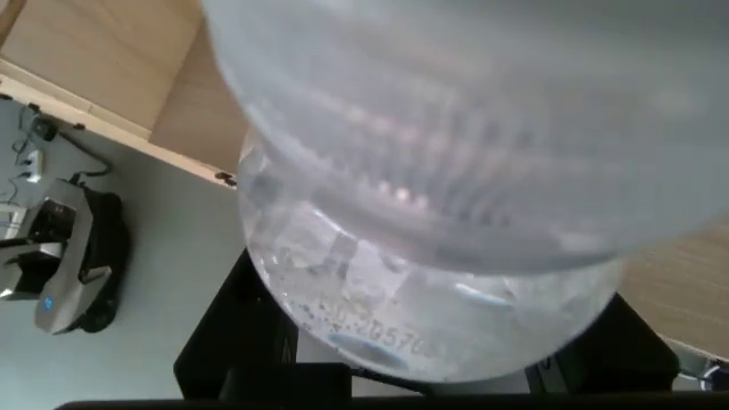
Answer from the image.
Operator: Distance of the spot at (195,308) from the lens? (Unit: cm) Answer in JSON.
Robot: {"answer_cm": 134.6}
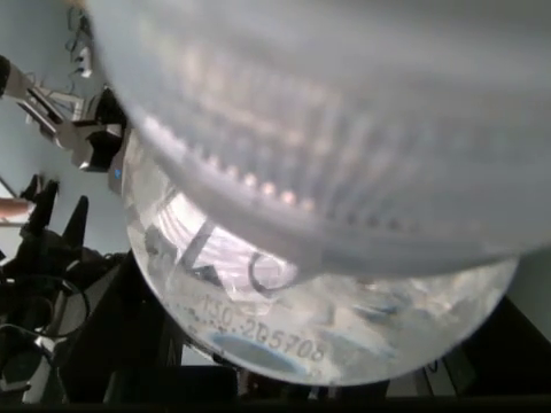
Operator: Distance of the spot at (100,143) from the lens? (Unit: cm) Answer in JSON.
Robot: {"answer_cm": 182.5}
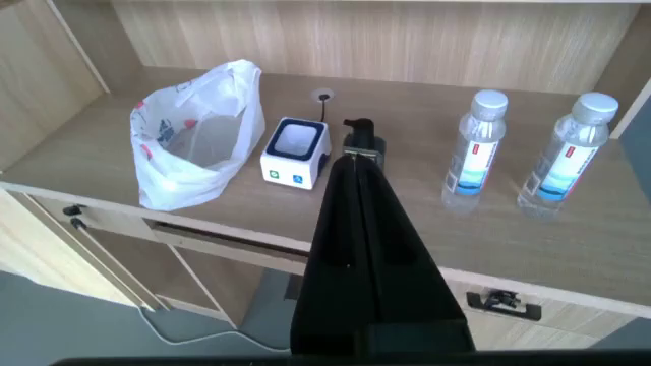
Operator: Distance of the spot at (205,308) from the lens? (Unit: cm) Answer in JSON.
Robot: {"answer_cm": 98.9}
